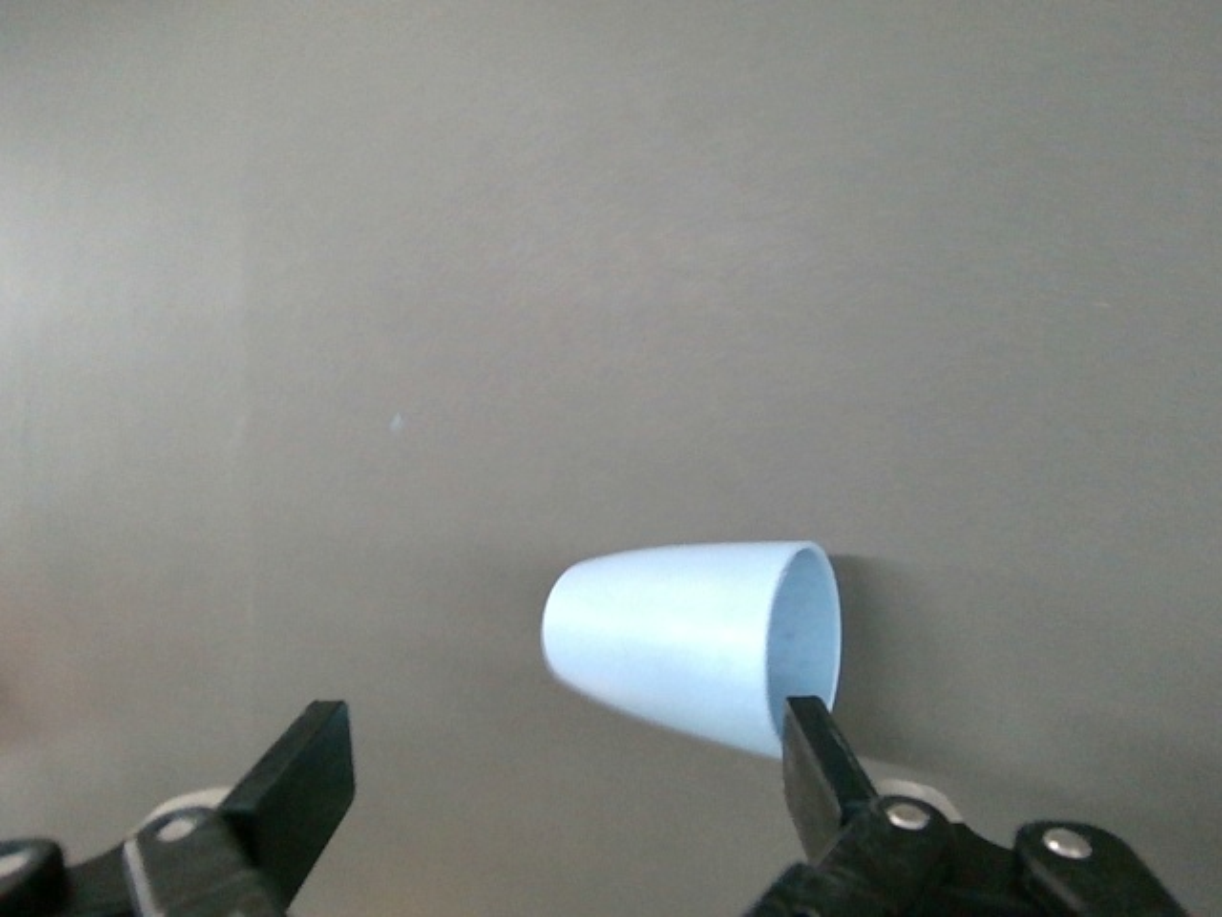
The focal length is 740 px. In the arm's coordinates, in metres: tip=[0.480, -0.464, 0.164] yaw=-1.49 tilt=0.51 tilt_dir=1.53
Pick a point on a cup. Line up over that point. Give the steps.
Cup: at (686, 639)
Going straight down, the gripper lands at: (723, 644)
Error right in the picture ≈ -0.015 m
Error up in the picture ≈ -0.001 m
Picture right, in the arm's axes = (cos(yaw), sin(yaw)) = (cos(-1.49), sin(-1.49)) = (0.081, -0.997)
Picture up, in the arm's axes = (-sin(yaw), cos(yaw)) = (0.997, 0.081)
Move = error right × picture right + error up × picture up = -0.015 × (0.081, -0.997) + (-0.001) × (0.997, 0.081) = (-0.002, 0.015) m
Target = tip + move = (0.480, -0.464) + (-0.002, 0.015) = (0.478, -0.449) m
Distance to move = √((-0.002)² + 0.015²) = 0.015 m
Lined up before moving (within 0.02 m)? 0.015 < 0.02, so yes
